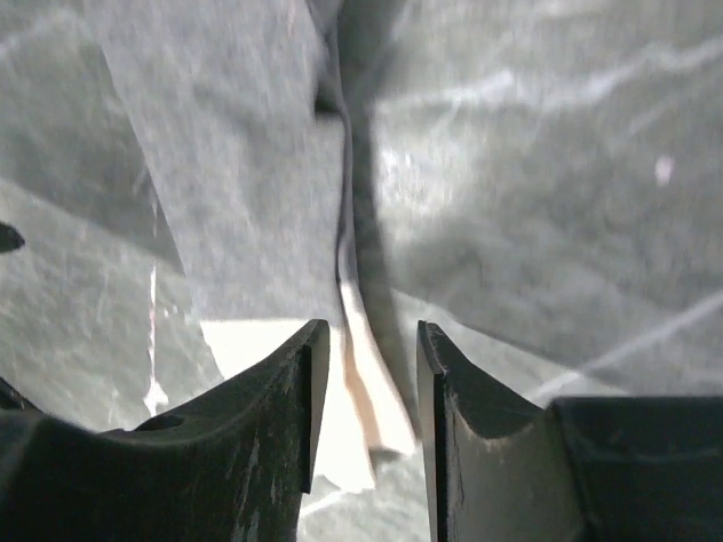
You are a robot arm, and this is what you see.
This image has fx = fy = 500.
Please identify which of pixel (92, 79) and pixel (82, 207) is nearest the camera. pixel (92, 79)
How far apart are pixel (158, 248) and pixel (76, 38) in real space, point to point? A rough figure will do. 3 inches
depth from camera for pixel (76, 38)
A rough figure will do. 8 inches
